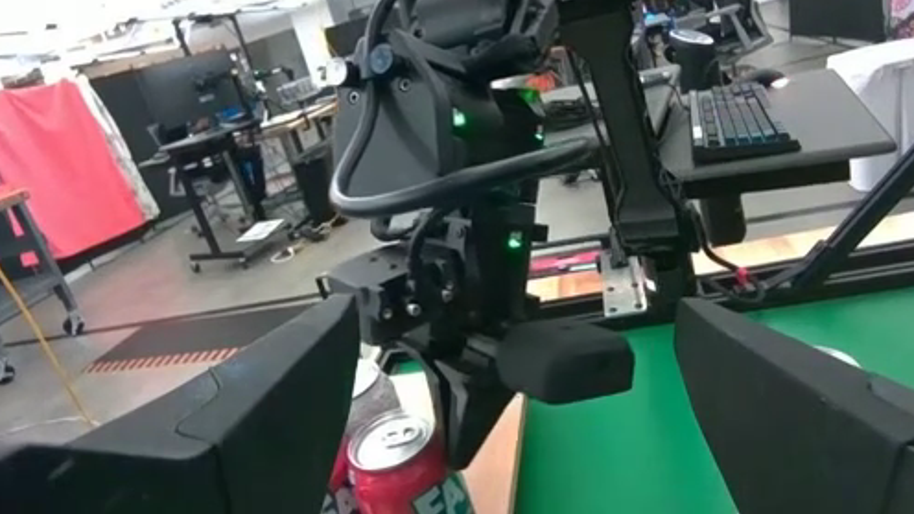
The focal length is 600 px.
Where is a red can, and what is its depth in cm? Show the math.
Position in the image: (411, 494)
Edge pixels: (360, 502), (453, 471)
Size in the image = sqrt((453 - 360)^2 + (502 - 471)^2) = 98 px
True size ≈ 5.7 cm
Depth = focal length * true size / size in the image = 600 * 5.7 / 98 = 34.9 cm
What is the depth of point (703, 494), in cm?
46.0
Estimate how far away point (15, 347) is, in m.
3.801
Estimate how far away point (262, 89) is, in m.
4.581
